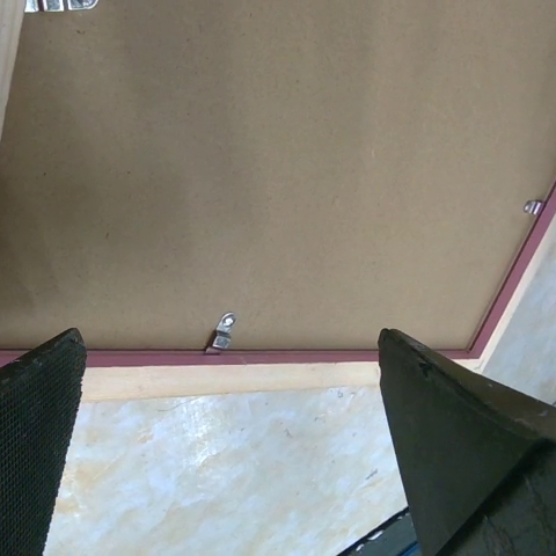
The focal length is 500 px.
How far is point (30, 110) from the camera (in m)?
0.141
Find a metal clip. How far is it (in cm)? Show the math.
Location: (218, 346)
Endpoints: (215, 352), (233, 313)
Apparent span = √((233 − 215)² + (352 − 313)²) = 43 px
Physical span ≈ 1.9 cm
Depth = focal length × physical span / apparent span = 500 × 1.9 / 43 = 22.1 cm
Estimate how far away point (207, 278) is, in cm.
20.1
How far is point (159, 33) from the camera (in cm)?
14.9
